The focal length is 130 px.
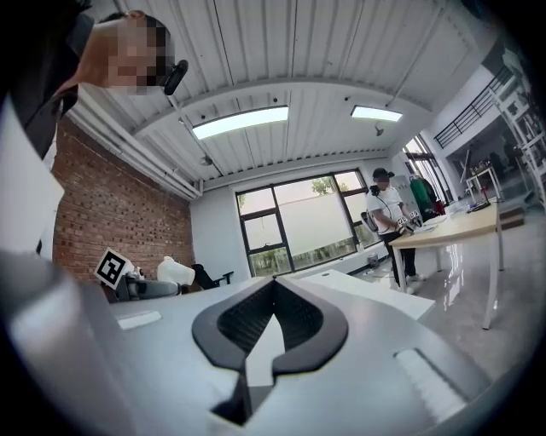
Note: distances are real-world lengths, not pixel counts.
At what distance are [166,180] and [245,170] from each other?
157.2 cm

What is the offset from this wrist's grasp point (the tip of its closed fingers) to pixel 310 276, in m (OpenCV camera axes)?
(0.269, 0.413, 0.790)

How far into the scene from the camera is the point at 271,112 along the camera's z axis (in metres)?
1.227

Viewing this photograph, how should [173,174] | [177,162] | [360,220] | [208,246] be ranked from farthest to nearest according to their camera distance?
[360,220] > [208,246] > [177,162] > [173,174]

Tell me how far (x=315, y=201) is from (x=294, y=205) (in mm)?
503

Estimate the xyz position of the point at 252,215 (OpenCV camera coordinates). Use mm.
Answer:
(-526, 23, 2857)

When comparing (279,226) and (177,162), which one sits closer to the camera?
(177,162)

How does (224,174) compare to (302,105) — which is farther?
(224,174)

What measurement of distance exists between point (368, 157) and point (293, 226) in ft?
9.035

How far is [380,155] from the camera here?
2813mm

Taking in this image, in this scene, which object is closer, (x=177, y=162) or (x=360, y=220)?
(x=177, y=162)

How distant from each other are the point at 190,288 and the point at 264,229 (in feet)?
6.244

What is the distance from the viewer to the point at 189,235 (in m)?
2.410

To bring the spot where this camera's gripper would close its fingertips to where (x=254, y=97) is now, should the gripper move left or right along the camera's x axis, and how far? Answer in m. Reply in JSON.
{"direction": "left", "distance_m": 0.262}

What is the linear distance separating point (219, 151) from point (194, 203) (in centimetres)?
144.1

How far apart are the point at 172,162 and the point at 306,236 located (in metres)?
3.018

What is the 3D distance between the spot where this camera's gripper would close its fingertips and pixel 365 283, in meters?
0.651

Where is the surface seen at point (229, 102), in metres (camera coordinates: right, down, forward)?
(-0.585, -1.396, 1.234)

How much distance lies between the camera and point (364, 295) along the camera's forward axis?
40.9 cm

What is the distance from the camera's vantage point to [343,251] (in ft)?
8.713

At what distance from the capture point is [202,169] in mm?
2311

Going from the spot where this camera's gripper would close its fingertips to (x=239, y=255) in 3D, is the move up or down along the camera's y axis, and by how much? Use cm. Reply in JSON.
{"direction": "down", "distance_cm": 77.7}

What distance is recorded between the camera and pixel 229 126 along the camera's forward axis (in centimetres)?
126.0

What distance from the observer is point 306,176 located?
3.035 metres

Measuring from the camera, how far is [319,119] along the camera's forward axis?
1768 millimetres

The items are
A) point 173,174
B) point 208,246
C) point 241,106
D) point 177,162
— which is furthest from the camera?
point 208,246

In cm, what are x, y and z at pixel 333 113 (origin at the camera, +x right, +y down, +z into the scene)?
(94.2, -165.7, 166.7)
